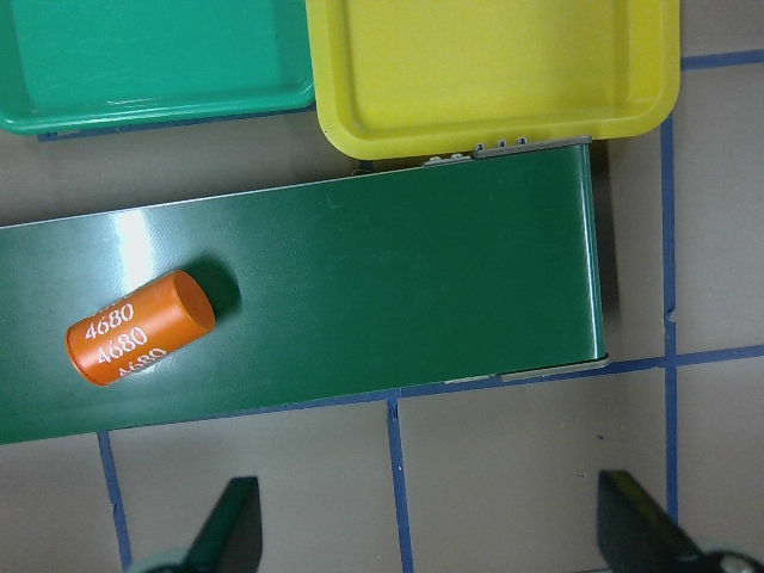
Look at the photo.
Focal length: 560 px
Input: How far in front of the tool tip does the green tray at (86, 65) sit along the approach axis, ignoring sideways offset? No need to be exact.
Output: approximately 279 millimeters
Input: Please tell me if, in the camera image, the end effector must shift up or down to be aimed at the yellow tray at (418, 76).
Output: up
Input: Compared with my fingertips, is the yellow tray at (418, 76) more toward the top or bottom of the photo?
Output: top
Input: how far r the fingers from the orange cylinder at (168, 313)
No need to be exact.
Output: approximately 249 millimeters
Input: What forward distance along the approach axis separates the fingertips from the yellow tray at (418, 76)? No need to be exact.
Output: approximately 289 millimeters
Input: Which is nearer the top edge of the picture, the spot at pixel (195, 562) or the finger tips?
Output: the finger tips
